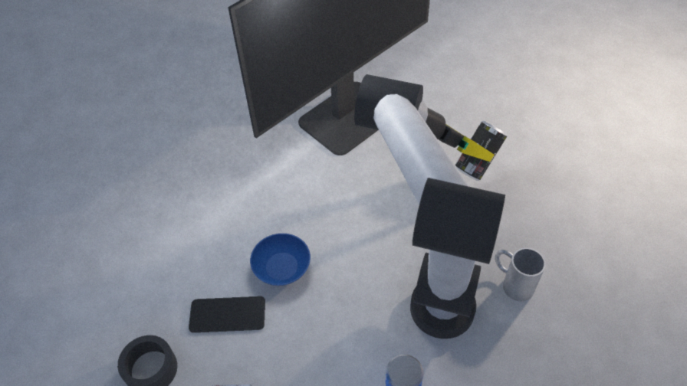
What depth would a depth sensor at the camera report for the phone located at x=227, y=314? In feet, please. Just the number.

4.4

What depth would a depth sensor at the camera report for the mug located at x=517, y=280? In feet, please. Just the number.

4.3

What depth would a depth sensor at the camera report for the bowl located at x=280, y=259? In feet, please. Just the number.

4.7

What depth would a depth sensor at the camera report for the surface at x=150, y=354? In feet, please. Just the number.

4.3

What depth would a depth sensor at the camera report for the surface at x=583, y=148? In feet, please. Just the number.

5.3

What depth would a depth sensor at the camera report for the surface at x=458, y=308? In feet, please. Just the number.

4.0

If you measured from the camera, would the surface at x=645, y=197 or the surface at x=425, y=315 be closer?

surface at x=425, y=315

